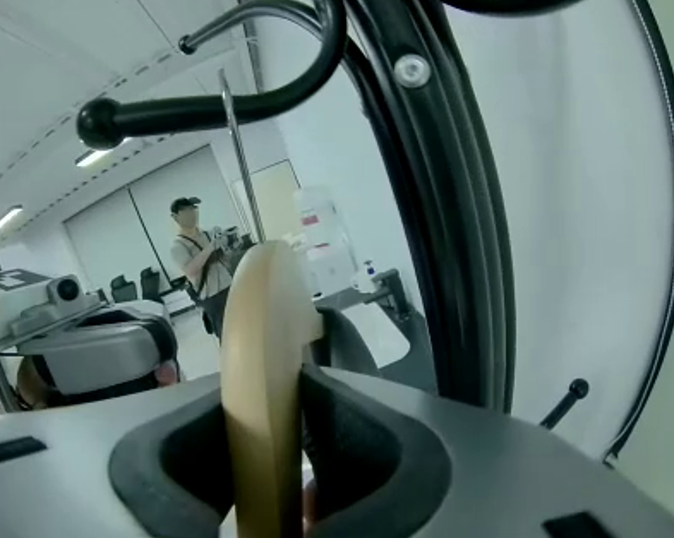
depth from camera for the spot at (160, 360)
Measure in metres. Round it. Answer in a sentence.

It's about 0.1 m away.

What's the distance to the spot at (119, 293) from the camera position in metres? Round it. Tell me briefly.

About 3.0 m.

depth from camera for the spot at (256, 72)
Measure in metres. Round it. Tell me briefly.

Somewhere near 2.3 m.

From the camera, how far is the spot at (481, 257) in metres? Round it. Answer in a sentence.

Its depth is about 0.1 m.

